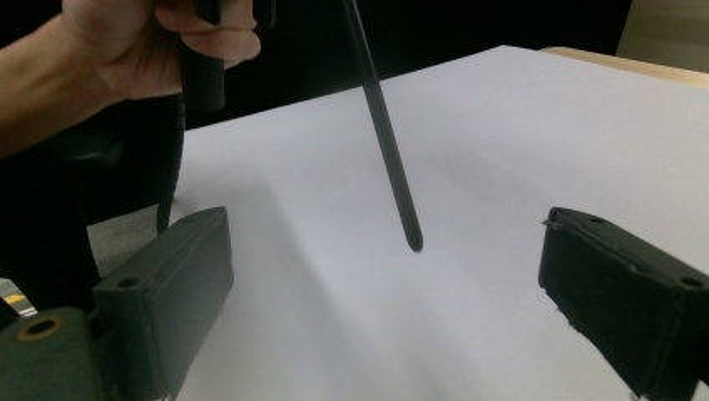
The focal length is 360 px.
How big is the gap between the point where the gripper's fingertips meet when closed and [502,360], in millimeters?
103

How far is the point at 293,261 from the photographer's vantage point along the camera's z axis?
0.793 feet

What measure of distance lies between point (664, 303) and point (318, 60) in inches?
33.49

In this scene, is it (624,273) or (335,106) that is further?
(335,106)

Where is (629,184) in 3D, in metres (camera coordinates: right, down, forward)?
(0.189, -0.010, 0.247)

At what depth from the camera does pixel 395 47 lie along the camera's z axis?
2.890 feet

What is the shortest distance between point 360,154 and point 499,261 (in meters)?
0.18

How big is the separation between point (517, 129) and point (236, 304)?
0.28 metres

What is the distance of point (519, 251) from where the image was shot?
0.21m

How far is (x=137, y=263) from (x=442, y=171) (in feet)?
0.86

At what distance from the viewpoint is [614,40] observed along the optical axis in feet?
3.60

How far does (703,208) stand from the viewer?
0.718 ft

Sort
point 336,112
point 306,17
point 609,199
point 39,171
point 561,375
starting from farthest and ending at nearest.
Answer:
point 306,17 > point 336,112 > point 39,171 > point 609,199 > point 561,375

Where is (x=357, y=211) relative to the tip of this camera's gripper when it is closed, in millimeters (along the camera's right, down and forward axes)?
(-6, 3, 162)

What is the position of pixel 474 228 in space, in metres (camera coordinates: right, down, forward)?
(0.079, 0.019, 0.238)

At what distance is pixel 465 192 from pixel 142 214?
1725 millimetres

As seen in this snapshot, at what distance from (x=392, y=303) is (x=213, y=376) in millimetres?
99

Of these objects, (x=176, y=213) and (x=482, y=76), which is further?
(x=482, y=76)

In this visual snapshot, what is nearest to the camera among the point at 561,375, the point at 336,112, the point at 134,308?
the point at 134,308

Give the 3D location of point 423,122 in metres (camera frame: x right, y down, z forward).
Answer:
(0.073, -0.080, 0.381)

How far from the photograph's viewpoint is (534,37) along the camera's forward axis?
1.01 metres

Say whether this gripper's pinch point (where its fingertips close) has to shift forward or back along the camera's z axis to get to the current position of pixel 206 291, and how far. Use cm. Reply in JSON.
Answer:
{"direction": "back", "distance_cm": 3.3}

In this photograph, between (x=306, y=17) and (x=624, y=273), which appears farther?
(x=306, y=17)

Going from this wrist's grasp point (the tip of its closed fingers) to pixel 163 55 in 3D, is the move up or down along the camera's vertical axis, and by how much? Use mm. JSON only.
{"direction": "up", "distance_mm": 89}

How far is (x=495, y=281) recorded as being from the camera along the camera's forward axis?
200mm

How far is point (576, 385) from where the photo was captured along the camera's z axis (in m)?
0.15

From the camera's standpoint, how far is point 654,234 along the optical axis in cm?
20.8
